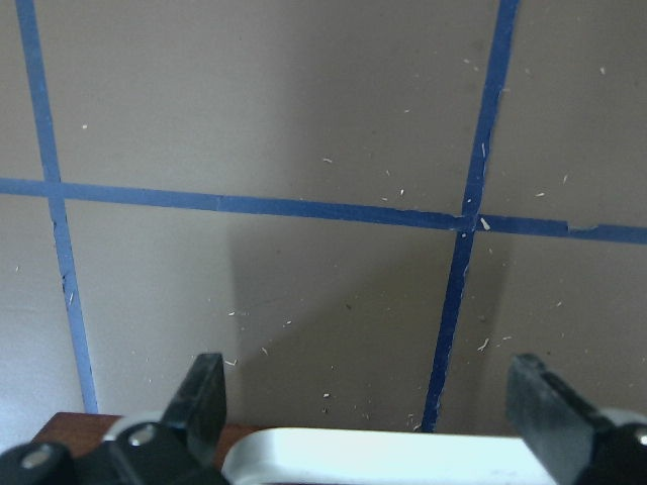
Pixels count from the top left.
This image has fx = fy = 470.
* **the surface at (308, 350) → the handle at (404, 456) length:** 0.146 meters
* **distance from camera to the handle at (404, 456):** 0.165 meters
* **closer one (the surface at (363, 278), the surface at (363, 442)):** The surface at (363, 442)
